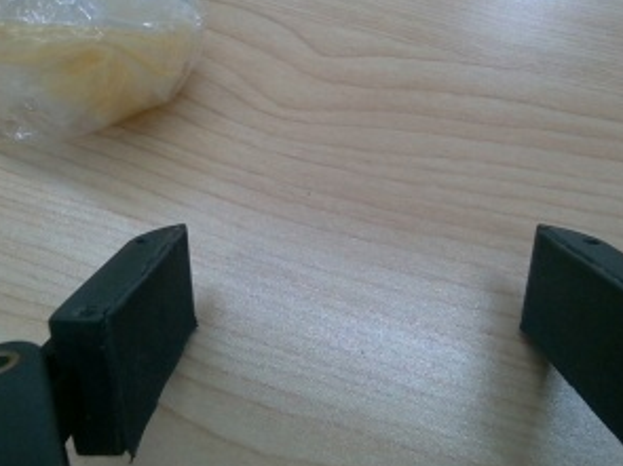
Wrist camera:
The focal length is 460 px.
- measured depth of the spot at (609,391): 7 cm
- the bag at (41,55) camera depth: 10 cm
- the bag at (41,55)–the spot at (474,144) distance: 11 cm
- Distance (the spot at (556,79), the spot at (184,209)): 12 cm
- foreground pick, the spot at (184,209) vs the spot at (93,355): The spot at (93,355)
